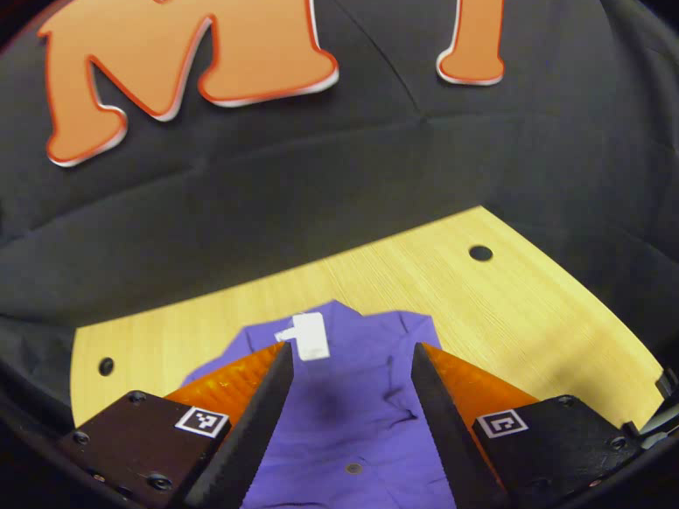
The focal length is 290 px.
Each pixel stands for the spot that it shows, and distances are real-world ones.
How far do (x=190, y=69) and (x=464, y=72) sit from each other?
1.237 feet

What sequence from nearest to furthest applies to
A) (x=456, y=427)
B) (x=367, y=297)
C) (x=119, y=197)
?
(x=456, y=427) < (x=119, y=197) < (x=367, y=297)

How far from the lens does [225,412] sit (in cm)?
8.0

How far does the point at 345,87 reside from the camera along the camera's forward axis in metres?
0.30

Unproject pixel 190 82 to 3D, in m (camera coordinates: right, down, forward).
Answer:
(-0.169, -0.213, 0.221)

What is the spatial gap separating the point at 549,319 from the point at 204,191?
2.156 ft

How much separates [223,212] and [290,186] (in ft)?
0.38

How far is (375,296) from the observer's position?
526mm

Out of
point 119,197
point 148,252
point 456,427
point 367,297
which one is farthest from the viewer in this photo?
point 367,297

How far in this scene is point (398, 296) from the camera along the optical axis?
1.713 feet

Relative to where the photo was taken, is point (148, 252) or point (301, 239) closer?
point (148, 252)

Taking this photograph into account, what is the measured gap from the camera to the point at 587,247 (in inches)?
23.59

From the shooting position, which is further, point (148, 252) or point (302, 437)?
point (148, 252)

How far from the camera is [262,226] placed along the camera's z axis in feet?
1.53

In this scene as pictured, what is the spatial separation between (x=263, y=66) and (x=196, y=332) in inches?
20.90

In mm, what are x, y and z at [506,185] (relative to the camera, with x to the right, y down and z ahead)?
(431, -198, 612)

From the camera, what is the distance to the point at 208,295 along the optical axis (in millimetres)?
570

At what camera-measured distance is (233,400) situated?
0.09m

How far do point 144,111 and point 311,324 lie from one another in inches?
17.80

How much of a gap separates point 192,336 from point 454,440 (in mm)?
548

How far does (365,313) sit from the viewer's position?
19.66 inches

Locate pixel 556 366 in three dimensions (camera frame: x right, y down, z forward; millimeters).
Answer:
(378, 232, 342)
